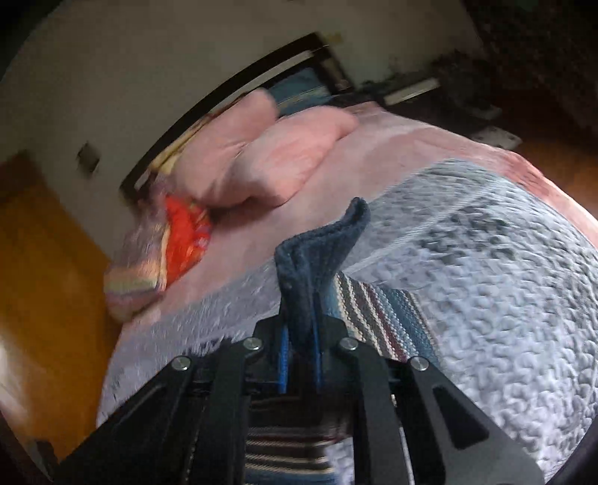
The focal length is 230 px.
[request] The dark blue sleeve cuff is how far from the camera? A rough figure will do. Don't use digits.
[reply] fourteen centimetres
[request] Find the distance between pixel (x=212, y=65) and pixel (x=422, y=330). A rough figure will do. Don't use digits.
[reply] one hundred seventy centimetres
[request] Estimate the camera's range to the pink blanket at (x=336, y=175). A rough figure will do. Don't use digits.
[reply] sixty-five centimetres
